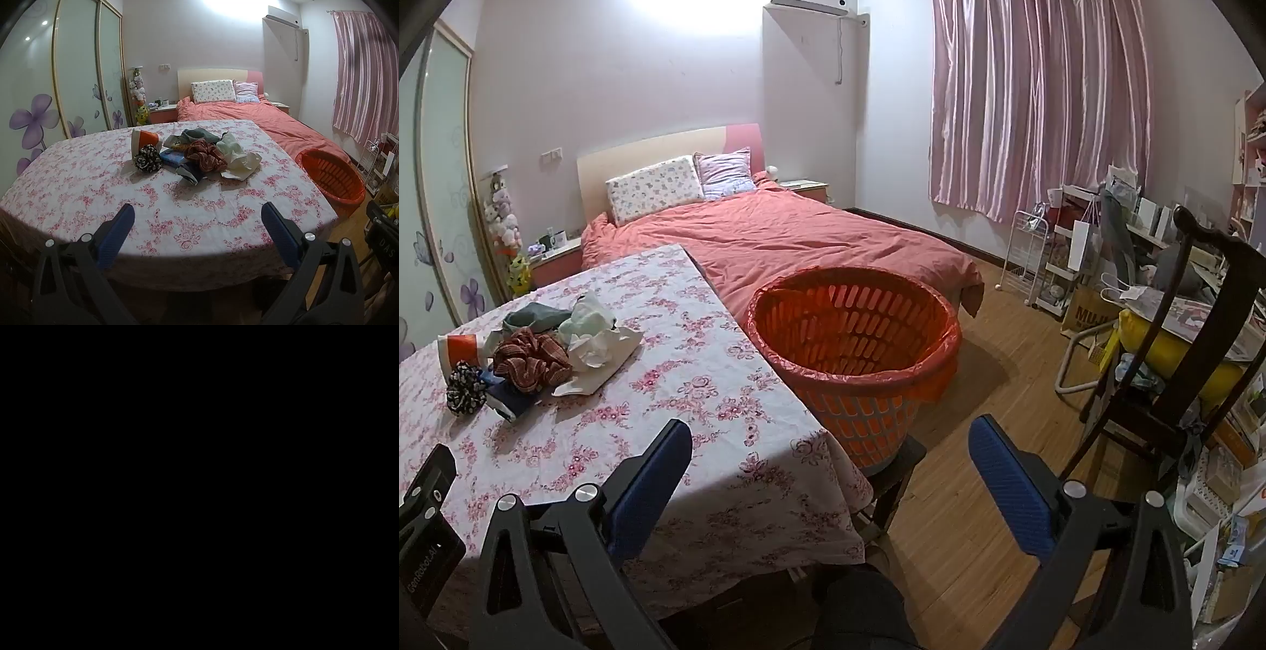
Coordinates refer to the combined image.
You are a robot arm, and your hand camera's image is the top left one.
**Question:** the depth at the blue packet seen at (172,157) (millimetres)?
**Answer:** 374 mm or so.

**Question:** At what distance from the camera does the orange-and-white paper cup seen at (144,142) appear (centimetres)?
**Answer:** 38.1 cm from the camera.

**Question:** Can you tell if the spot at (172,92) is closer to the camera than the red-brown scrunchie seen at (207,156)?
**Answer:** No

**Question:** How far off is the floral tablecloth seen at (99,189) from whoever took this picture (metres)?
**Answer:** The depth is 0.302 m.

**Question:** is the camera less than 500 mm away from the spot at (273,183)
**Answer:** Yes

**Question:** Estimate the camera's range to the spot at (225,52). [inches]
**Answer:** Its depth is about 79.8 in.

